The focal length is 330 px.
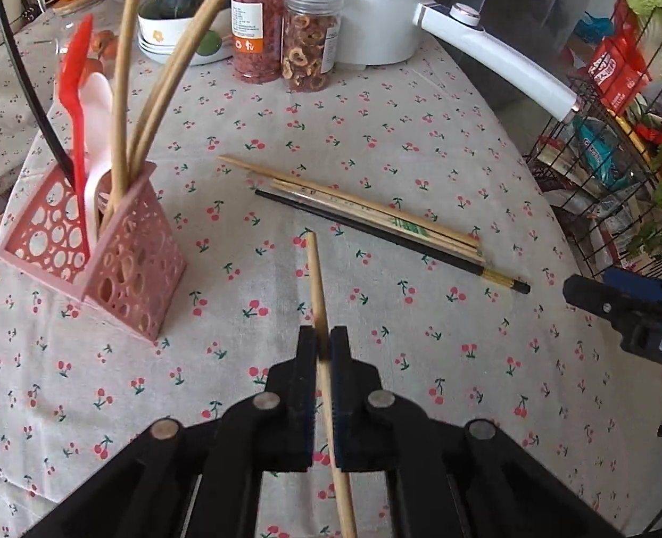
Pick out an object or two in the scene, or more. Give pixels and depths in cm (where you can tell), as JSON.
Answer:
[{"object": "pink perforated utensil holder", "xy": [123, 259], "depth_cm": 13.9}, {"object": "red spatula", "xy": [75, 95], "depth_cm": 10.1}, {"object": "single wooden chopstick", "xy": [316, 286]}]

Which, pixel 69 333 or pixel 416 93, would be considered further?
pixel 416 93

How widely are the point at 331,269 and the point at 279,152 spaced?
0.396 feet

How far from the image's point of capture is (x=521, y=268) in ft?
0.859

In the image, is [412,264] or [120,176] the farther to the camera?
[412,264]

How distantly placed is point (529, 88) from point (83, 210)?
0.408m

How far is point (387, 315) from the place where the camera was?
0.748 ft

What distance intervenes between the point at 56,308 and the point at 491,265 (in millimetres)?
362

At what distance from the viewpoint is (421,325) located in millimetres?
228

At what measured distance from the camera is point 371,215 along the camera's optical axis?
10.18 inches

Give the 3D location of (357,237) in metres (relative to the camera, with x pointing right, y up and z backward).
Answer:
(0.020, 0.024, -0.253)

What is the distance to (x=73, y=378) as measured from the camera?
17.1cm

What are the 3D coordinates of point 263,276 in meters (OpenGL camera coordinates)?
(-0.048, -0.005, -0.228)

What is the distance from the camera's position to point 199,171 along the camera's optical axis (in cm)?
25.8

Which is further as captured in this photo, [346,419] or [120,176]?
[120,176]

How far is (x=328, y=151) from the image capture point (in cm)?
28.7

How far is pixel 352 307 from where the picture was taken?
228mm

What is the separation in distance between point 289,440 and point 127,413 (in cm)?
17.1
